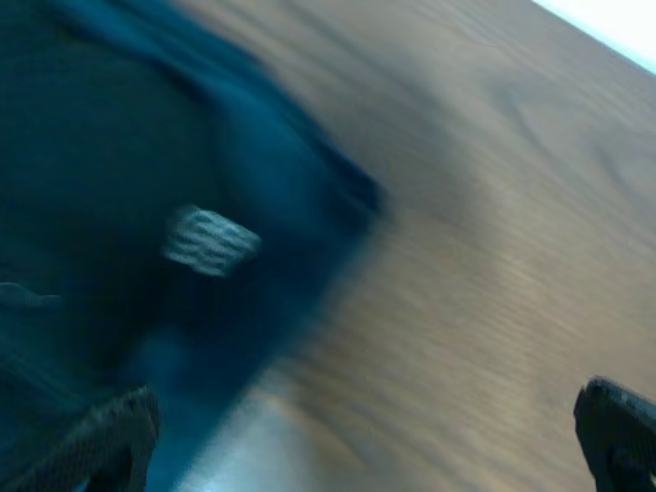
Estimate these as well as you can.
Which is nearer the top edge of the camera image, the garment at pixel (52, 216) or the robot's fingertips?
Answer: the garment at pixel (52, 216)
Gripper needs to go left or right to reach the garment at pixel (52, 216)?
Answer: left
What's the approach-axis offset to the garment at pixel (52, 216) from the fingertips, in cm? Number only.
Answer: 13
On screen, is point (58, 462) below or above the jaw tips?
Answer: below
